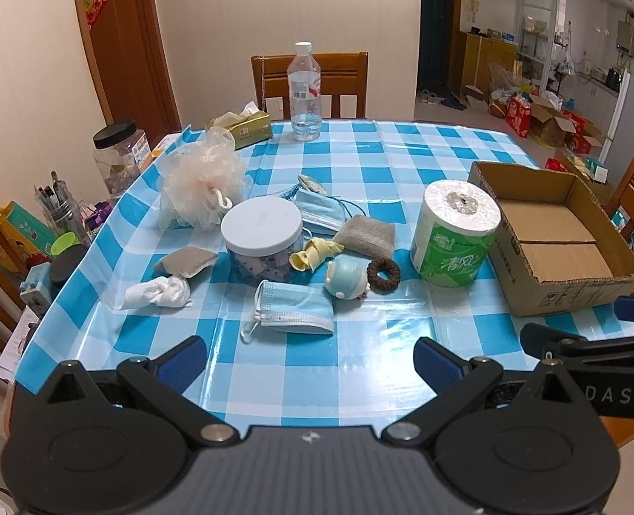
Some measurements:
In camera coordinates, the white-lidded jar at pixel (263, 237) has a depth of 35.6 centimetres.
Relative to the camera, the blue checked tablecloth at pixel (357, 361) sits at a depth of 32.1 centimetres.
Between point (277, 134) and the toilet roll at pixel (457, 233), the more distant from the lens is point (277, 134).
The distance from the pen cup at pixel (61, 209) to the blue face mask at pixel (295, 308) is 39.4 centimetres.
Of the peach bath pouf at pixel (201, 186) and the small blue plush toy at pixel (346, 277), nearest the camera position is the small blue plush toy.
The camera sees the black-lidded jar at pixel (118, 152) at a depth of 48.9 centimetres.
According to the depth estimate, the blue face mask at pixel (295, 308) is 34.1 centimetres from the camera.
